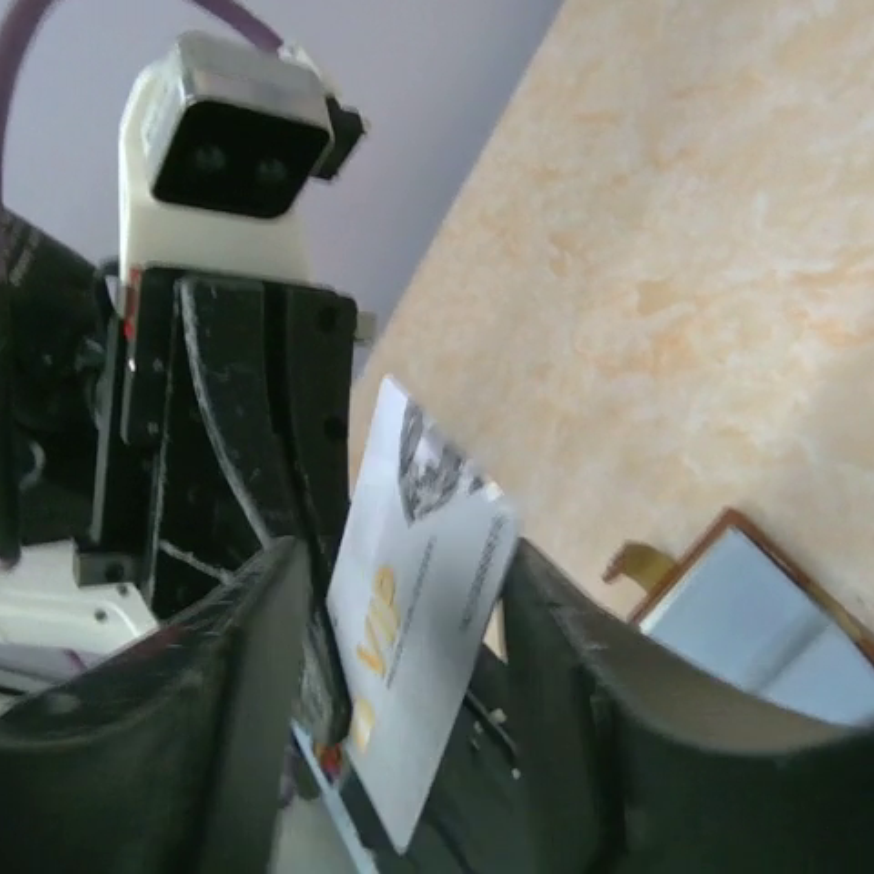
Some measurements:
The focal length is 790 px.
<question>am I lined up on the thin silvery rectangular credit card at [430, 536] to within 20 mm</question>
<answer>Yes.</answer>
